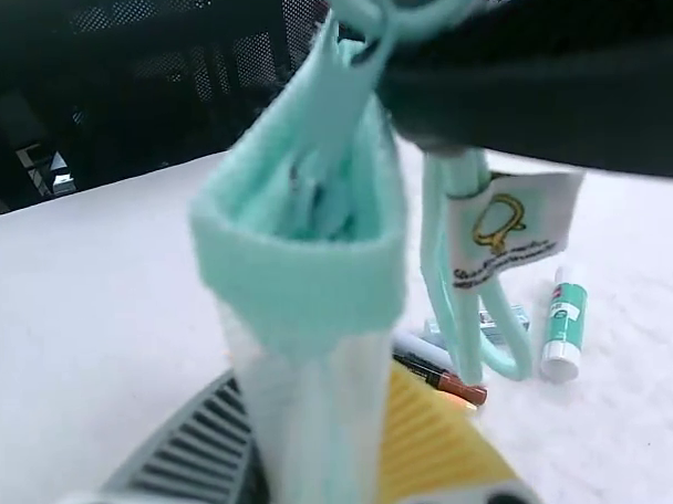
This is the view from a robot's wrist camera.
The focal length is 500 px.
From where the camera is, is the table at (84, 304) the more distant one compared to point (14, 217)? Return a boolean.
false
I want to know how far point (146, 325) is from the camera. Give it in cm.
approx. 32.6 centimeters
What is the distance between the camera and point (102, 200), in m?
approx. 0.431 meters
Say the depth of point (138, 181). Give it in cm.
approx. 44.9 centimeters
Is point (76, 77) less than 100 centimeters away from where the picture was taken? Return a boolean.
true
